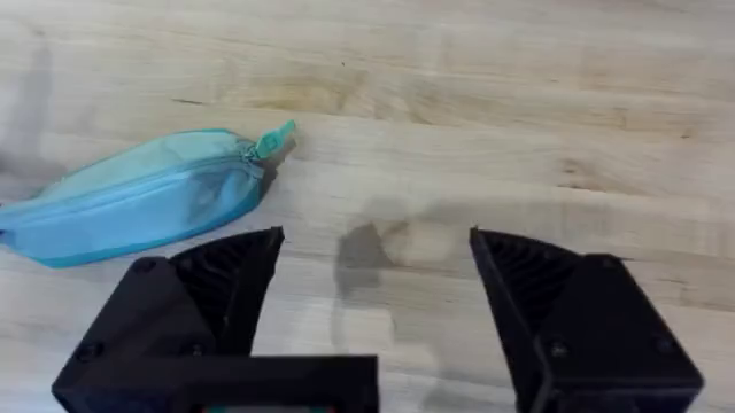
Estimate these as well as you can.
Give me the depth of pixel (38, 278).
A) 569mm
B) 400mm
B
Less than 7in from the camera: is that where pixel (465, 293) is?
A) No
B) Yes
A
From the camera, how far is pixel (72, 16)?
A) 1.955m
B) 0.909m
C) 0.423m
C
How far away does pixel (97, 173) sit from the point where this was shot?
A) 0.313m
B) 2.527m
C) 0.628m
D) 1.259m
A
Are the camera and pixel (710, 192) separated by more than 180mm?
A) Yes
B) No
A
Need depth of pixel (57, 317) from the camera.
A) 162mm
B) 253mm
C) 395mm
C
